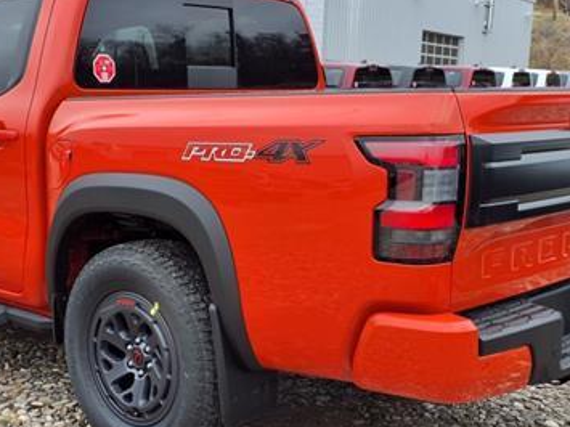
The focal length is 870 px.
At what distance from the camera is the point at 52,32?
11.6 feet

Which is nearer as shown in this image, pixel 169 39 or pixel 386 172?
pixel 386 172

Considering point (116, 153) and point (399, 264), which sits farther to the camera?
point (116, 153)

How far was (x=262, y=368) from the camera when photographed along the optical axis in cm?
297

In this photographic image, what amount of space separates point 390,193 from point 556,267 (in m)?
0.79

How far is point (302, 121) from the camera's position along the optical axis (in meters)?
2.66

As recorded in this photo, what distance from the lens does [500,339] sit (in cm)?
257

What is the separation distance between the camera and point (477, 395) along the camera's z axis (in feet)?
8.54

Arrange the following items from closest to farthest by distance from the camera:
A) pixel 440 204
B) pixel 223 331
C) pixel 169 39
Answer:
pixel 440 204
pixel 223 331
pixel 169 39

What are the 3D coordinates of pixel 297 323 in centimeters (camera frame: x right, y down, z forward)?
(4, 35, 276)

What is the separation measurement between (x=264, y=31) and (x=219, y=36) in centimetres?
31

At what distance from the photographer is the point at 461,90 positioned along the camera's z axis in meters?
2.54

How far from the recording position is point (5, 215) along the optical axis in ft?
12.0

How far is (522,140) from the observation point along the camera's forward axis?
8.68 ft

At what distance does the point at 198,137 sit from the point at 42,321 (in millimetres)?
1259

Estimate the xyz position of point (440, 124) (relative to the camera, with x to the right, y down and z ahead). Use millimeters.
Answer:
(426, -244, 2464)

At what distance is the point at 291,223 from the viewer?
2700 millimetres

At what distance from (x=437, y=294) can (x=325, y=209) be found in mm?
408

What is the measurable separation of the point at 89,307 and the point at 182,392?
57cm

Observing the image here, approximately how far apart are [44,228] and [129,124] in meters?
0.68

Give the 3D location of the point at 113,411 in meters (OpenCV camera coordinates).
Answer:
(-0.66, 0.77, 3.32)

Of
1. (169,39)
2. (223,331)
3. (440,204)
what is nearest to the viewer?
(440,204)

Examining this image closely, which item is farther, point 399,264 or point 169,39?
point 169,39
